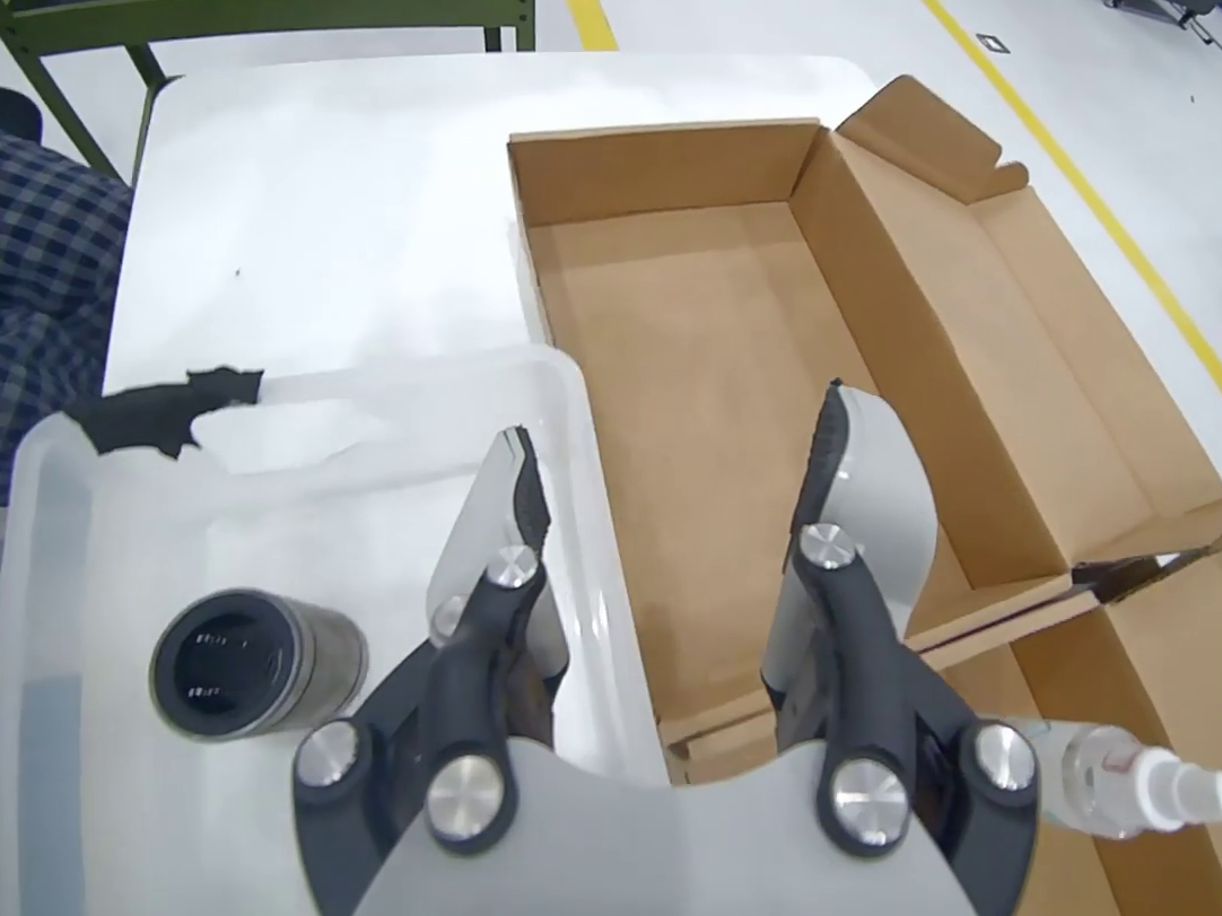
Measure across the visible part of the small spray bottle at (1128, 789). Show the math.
Actual size ~ 3.6 cm
Edge pixels: (1123, 839), (1134, 736)
Size in the image = sqrt((1134 - 1123)**2 + (839 - 736)**2) = 104 px
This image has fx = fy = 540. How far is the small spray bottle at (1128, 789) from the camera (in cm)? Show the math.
Distance from the camera = focal length * actual size / size in the image = 540 * 3.6 / 104 = 18.7 cm
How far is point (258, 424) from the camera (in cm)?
20.5
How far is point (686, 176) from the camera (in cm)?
36.6
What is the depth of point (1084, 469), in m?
0.324
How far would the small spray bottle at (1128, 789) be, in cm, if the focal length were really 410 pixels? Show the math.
Distance from the camera = focal length * actual size / size in the image = 410 * 3.6 / 104 = 14.2 cm
